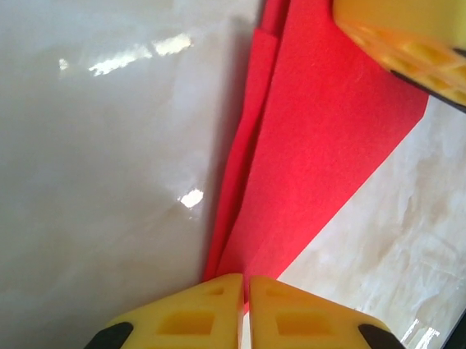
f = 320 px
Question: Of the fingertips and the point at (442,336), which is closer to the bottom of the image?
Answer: The point at (442,336) is closer to the bottom edge than the fingertips.

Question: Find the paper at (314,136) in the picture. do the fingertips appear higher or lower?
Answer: The fingertips are lower in the picture.

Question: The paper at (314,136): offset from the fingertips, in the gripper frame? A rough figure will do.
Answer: It's 2 centimeters to the right, 4 centimeters up and 3 centimeters forward.

